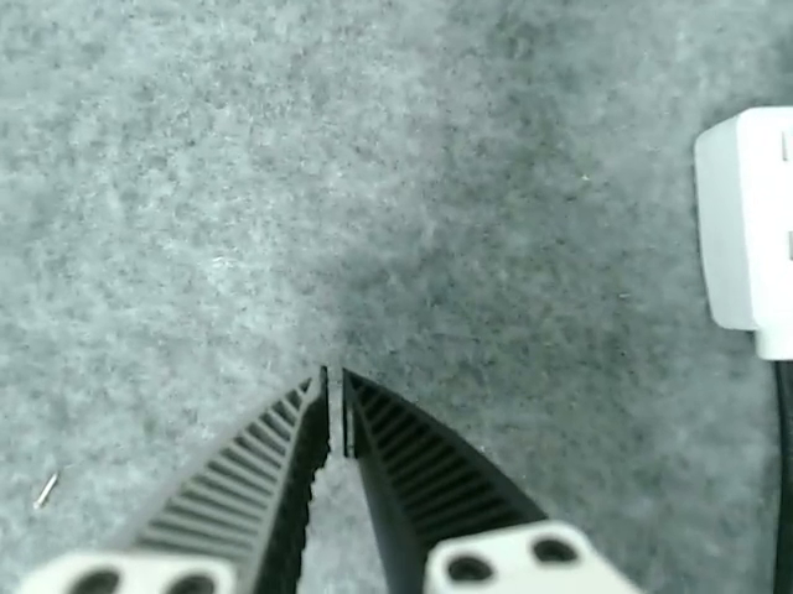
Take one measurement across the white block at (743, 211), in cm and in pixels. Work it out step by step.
Physical span ≈ 4.9 cm
Endpoints: (743, 111), (743, 329)
Span in the image = 329 - 111 = 218 px
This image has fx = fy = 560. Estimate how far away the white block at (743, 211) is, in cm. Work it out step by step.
Depth = focal length · physical span / span in the image = 560 · 4.9 / 218 = 12.6 cm
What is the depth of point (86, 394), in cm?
14.6
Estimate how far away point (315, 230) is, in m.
0.145
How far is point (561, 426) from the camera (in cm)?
14.1
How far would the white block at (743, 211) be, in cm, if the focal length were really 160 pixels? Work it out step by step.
Depth = focal length · physical span / span in the image = 160 · 4.9 / 218 = 3.6 cm
